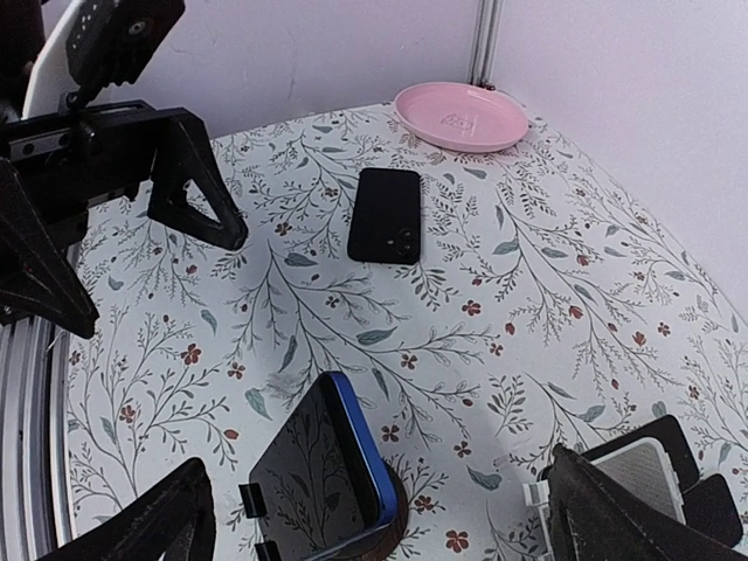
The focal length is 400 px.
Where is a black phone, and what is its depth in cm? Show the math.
Location: (386, 213)
Endpoints: (353, 214), (421, 218)
Size in pixels = √((421 − 353)² + (218 − 214)²) = 68 px
Real size ≈ 7.2 cm
Depth = focal length × real size ÷ size in pixels = 400 × 7.2 ÷ 68 = 42.4 cm
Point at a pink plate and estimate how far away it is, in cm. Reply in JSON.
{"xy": [458, 115], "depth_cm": 57.0}
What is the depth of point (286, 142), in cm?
51.8
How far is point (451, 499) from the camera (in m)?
0.24
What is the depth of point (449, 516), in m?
0.24
